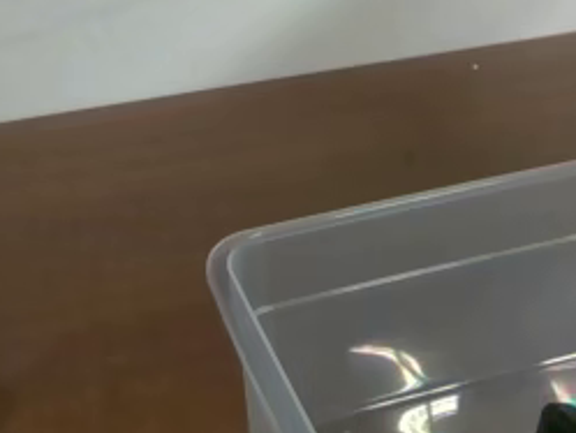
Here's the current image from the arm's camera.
### Using depth, how far is pixel (498, 325) from pixel (299, 334)? A rough figure will do.
92 mm

### What's the distance to pixel (498, 325) from the camera position? A rough figure will do.
332 mm

### Distance of pixel (274, 177) from the lens? A rough figure will do.
502 mm

